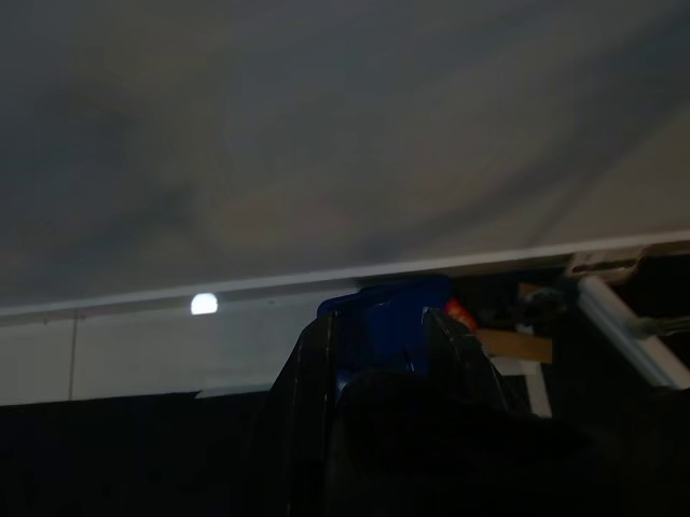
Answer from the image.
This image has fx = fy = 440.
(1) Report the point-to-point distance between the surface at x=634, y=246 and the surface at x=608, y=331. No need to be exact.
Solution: 13 centimetres
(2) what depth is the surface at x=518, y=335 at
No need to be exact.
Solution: 63 centimetres
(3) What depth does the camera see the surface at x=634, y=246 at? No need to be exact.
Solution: 59 centimetres
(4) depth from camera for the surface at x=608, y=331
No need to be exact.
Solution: 62 centimetres
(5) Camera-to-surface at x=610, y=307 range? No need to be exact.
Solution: 61 centimetres
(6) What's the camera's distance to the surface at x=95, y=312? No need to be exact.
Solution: 65 centimetres
